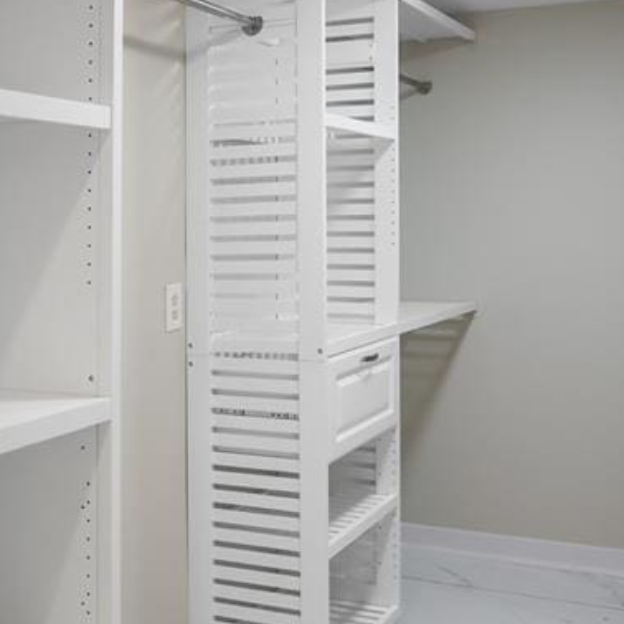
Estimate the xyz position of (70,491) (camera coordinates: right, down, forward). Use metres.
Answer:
(-0.39, 0.29, 1.59)

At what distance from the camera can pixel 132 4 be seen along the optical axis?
97.8 inches

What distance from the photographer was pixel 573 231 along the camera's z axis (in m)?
4.01

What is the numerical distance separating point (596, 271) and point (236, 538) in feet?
6.55

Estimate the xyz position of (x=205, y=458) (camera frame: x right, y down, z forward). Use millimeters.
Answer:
(-290, 397, 2714)

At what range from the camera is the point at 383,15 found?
10.2 ft

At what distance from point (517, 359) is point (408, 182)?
87 cm

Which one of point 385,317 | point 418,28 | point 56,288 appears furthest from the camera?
point 418,28

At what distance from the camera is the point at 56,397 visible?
158 cm

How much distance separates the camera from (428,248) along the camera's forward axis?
14.0 ft

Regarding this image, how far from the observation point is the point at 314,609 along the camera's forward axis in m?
2.62

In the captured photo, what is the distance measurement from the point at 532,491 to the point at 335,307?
4.72 ft

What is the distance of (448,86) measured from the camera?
417 cm

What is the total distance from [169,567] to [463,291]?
6.49 ft

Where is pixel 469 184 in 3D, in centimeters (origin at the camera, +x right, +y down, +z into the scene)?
(65, -52, 416)

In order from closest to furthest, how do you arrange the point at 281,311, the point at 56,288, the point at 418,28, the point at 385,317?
the point at 56,288 < the point at 281,311 < the point at 385,317 < the point at 418,28

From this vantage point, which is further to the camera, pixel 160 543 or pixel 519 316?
pixel 519 316

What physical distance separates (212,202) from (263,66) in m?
0.38

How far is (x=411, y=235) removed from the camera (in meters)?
4.29

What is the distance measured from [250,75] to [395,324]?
0.89 metres

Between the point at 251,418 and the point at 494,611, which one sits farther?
the point at 494,611

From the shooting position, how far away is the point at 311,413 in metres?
2.60
